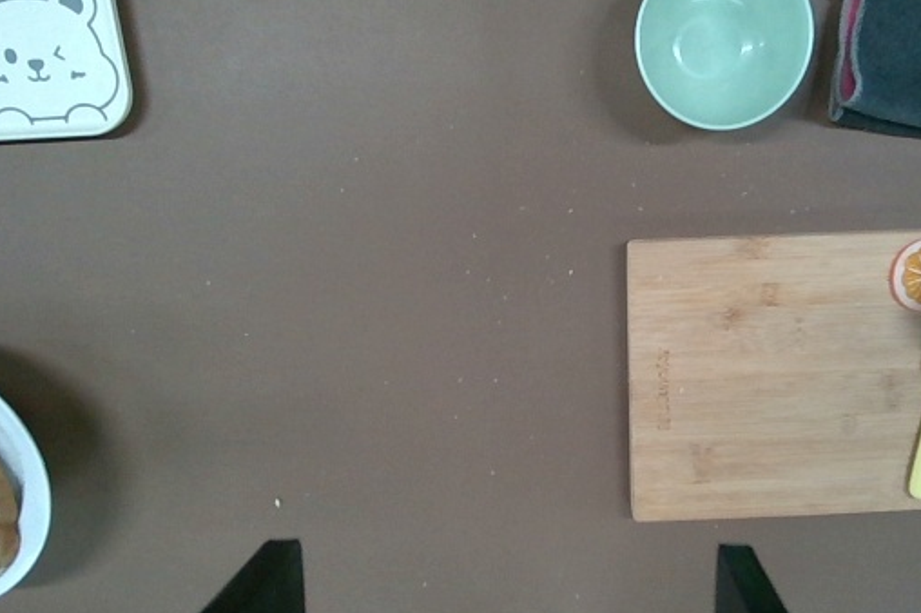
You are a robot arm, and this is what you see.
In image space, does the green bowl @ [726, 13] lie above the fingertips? yes
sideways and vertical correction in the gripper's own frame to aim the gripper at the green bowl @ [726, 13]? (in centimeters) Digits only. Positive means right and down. (13.1, -22.8)
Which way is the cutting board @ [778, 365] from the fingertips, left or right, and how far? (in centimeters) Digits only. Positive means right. 18.8
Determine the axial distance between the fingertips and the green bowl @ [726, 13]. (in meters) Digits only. 0.363
